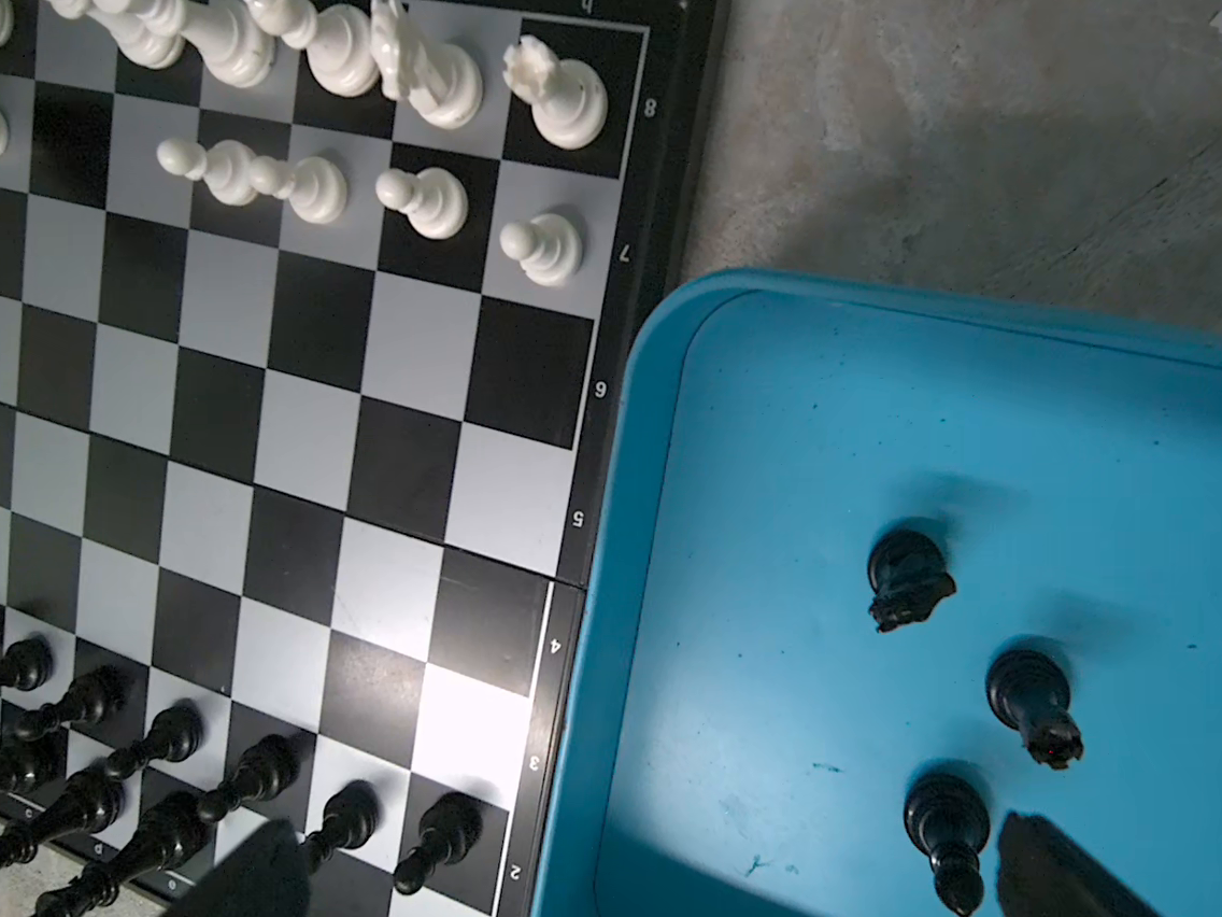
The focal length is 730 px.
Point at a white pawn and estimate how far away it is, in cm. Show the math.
Location: (428, 196)
Endpoints: (392, 169), (461, 224)
Span in the image = √((461 − 392)² + (224 − 169)²) = 88 px
Physical span ≈ 2.1 cm
Distance from the camera = focal length × physical span ÷ span in the image = 730 × 2.1 ÷ 88 = 17.4 cm
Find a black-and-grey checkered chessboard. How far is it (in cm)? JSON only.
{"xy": [242, 438], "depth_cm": 21.2}
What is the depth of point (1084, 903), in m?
0.07
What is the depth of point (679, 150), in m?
0.17
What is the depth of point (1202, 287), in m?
0.16
